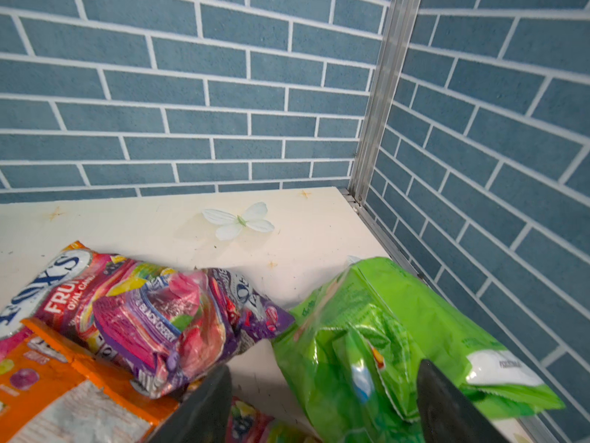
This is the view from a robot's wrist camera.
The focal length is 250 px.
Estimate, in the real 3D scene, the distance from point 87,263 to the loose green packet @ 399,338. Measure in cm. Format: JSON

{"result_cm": 30.1}

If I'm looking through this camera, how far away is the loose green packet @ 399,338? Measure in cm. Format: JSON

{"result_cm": 14.0}

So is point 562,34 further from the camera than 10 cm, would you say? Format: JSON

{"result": true}

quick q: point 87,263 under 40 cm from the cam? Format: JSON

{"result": true}

